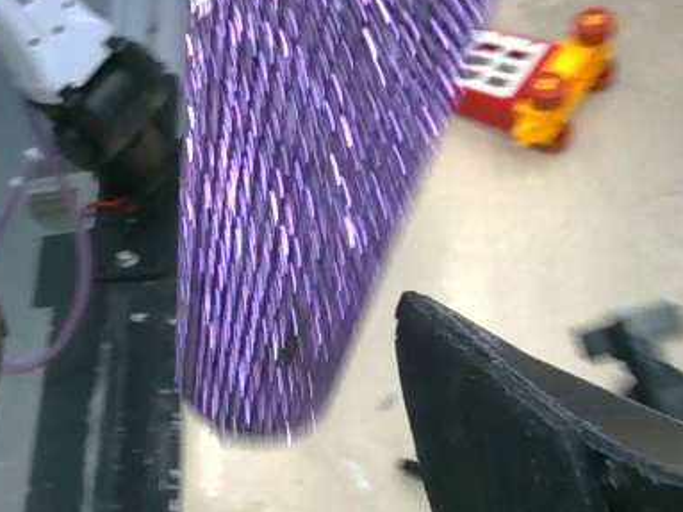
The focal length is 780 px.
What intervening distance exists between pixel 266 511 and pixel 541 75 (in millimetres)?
349

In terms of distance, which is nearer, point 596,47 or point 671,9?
point 596,47

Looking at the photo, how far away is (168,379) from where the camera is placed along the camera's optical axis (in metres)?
0.55

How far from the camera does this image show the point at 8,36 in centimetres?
45.1

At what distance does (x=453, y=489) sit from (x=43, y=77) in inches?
17.01

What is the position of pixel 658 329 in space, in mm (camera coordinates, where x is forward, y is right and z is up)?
(234, 86, -20)

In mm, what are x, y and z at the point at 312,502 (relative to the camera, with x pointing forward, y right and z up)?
(504, -20, -156)

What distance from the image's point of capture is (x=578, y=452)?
8.7 cm

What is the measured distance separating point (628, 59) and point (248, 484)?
1.384ft

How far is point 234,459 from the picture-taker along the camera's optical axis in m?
0.52

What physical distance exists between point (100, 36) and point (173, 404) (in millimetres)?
259

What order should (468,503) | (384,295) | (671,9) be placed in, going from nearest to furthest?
(468,503)
(384,295)
(671,9)

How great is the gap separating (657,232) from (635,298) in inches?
2.00

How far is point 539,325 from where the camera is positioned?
0.54 metres

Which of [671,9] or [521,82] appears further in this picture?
[671,9]

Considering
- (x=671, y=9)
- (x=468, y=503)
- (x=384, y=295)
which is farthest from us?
(x=671, y=9)

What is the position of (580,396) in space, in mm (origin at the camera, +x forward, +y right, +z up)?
(101, 28, -17)

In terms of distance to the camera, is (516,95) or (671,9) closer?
(516,95)

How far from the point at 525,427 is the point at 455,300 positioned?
1.504ft

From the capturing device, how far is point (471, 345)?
119mm

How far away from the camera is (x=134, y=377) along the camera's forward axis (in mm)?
553

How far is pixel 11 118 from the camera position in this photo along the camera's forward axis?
0.68 metres

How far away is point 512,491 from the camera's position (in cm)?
10.4
